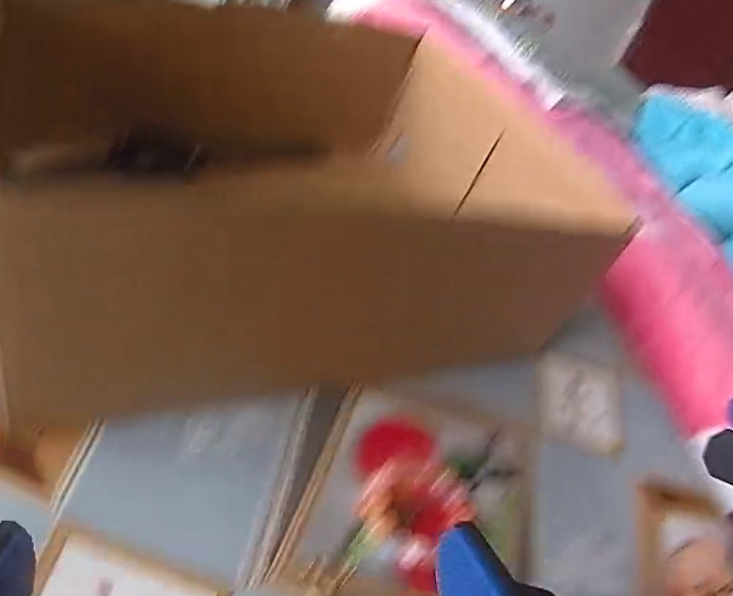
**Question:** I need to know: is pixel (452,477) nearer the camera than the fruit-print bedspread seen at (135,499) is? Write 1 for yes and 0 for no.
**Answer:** 0

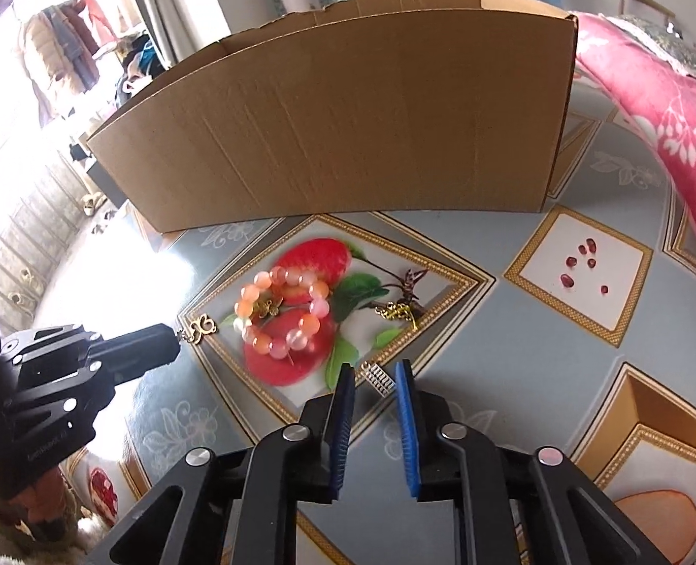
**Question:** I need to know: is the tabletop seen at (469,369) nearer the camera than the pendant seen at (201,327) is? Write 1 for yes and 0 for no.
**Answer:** 1

